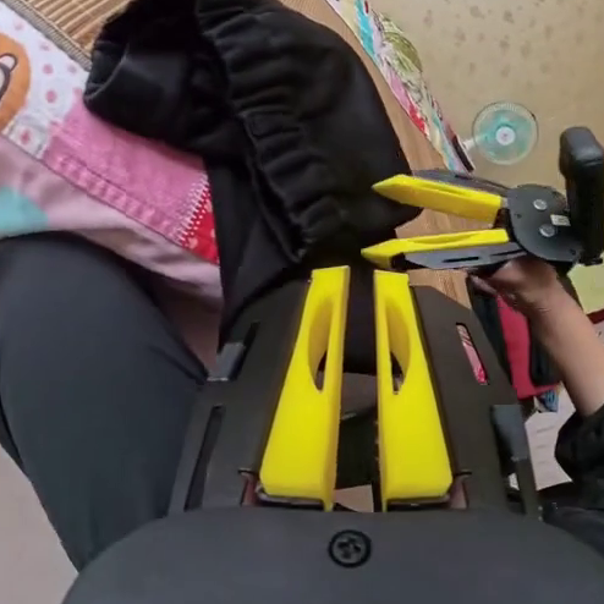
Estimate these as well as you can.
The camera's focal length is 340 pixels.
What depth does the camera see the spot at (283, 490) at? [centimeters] 6.5 cm
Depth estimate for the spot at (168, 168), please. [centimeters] 26.0 cm
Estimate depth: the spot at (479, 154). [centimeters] 186.2 cm
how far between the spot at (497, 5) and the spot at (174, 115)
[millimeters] 1980 mm
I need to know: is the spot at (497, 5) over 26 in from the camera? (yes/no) yes
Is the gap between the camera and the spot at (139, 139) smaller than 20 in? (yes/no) yes
